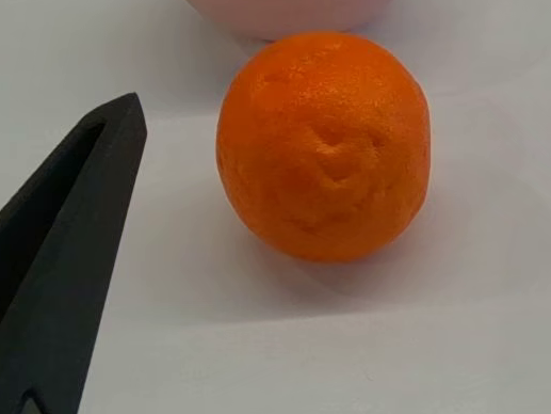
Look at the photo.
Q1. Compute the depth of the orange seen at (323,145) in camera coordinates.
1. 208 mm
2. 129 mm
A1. 1.

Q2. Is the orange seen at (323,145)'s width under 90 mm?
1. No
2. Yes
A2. 2.

